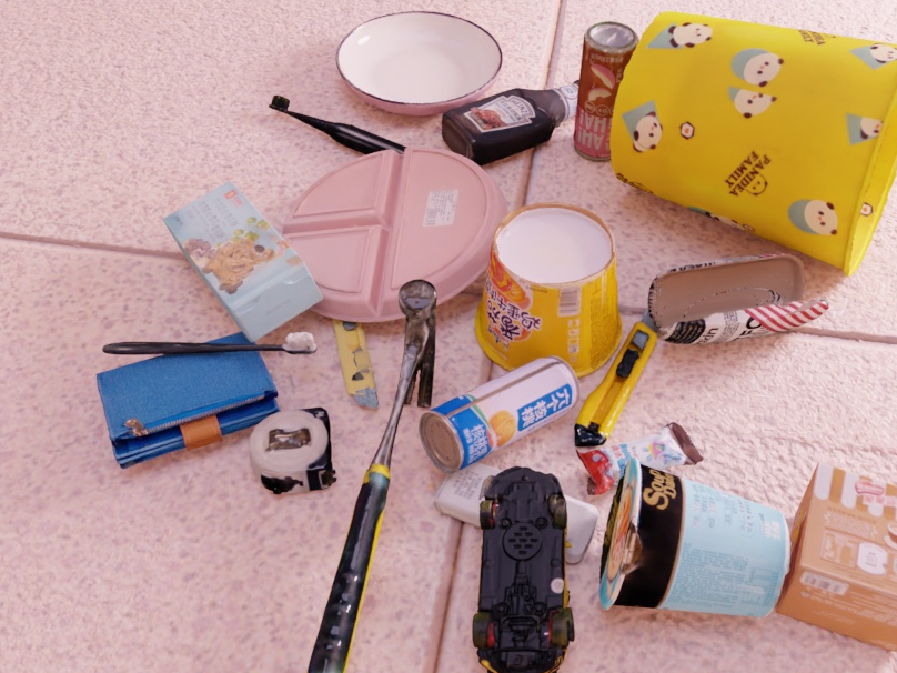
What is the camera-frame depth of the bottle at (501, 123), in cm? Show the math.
Edge pixels: (443, 140), (577, 95)
Real size parallel to the image plane: about 15.8 cm
Size in the image = sqrt((577 - 443)^2 + (140 - 95)^2) = 141 px
Focal length: about 1020 px
Depth = focal length * real size / size in the image = 1020 * 15.8 / 141 = 114.3 cm
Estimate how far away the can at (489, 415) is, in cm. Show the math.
Edge pixels: (424, 449), (575, 373)
Real size parallel to the image plane: about 13.8 cm
Size in the image = sqrt((575 - 424)^2 + (449 - 373)^2) = 169 px
Depth = focal length * real size / size in the image = 1020 * 13.8 / 169 = 83.3 cm
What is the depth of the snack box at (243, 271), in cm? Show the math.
Edge pixels: (197, 199), (290, 320)
Real size parallel to the image plane: about 13.9 cm
Size in the image = sqrt((290 - 197)^2 + (320 - 199)^2) = 153 px
Depth = focal length * real size / size in the image = 1020 * 13.9 / 153 = 92.7 cm
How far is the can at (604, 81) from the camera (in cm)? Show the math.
Edge pixels: (615, 21), (582, 157)
Real size parallel to the image plane: about 14.9 cm
Size in the image = sqrt((615 - 582)^2 + (157 - 21)^2) = 140 px
Depth = focal length * real size / size in the image = 1020 * 14.9 / 140 = 108.6 cm
